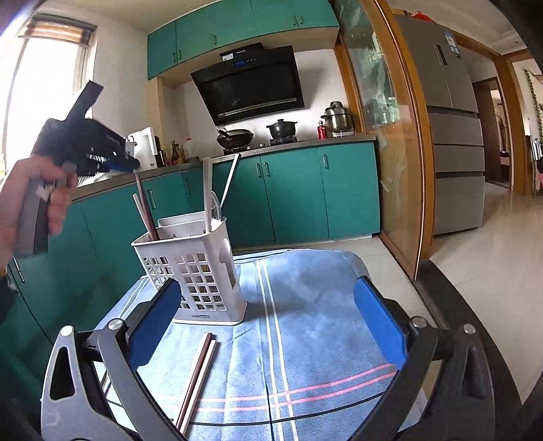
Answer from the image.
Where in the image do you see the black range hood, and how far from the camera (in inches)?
<249, 84>, 61.2 in
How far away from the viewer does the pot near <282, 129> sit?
61.9 in.
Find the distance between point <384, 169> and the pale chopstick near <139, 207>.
57.1 in.
